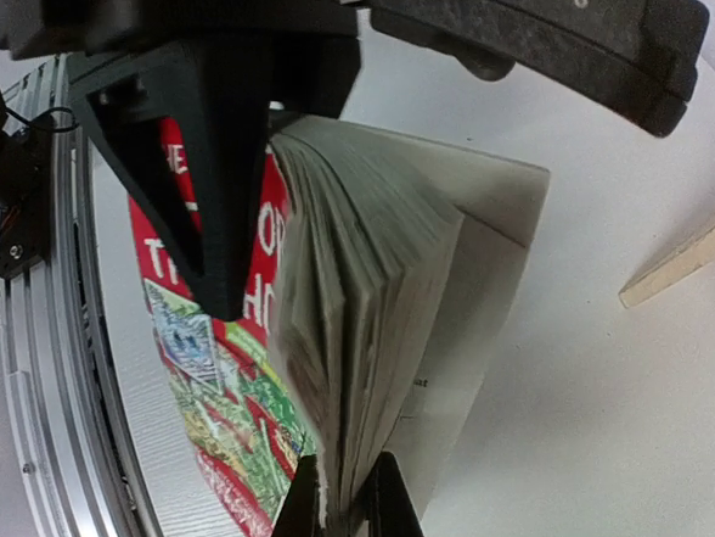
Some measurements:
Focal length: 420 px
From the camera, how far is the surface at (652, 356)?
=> The surface at (652, 356) lies at roughly 25.3 centimeters from the camera.
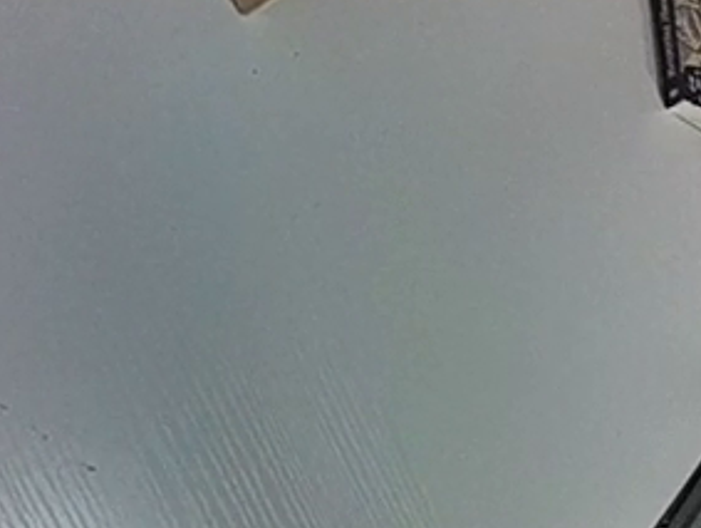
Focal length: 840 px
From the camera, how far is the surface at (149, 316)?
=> The surface at (149, 316) lies at roughly 31.5 centimeters from the camera.
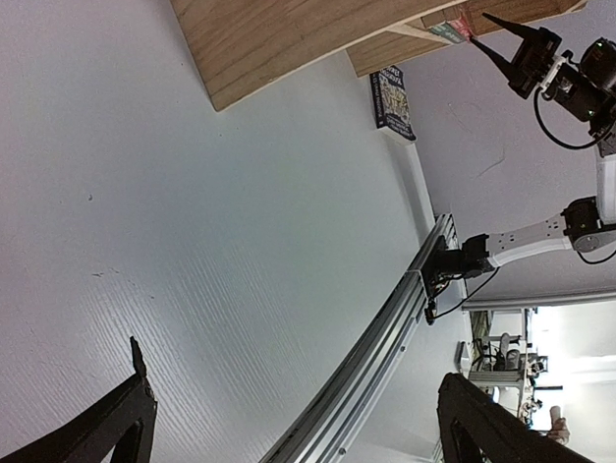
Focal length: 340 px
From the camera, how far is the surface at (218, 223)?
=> The surface at (218, 223) lies at roughly 33.3 centimeters from the camera.
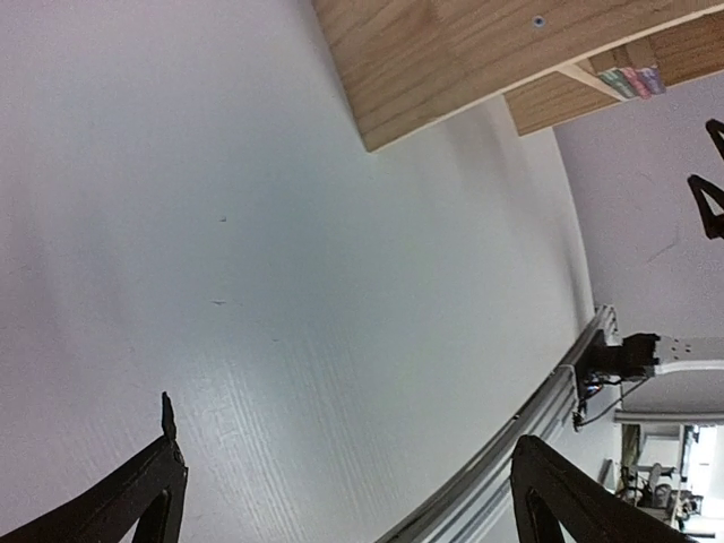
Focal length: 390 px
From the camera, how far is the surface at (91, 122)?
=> The surface at (91, 122) lies at roughly 21.9 centimeters from the camera.
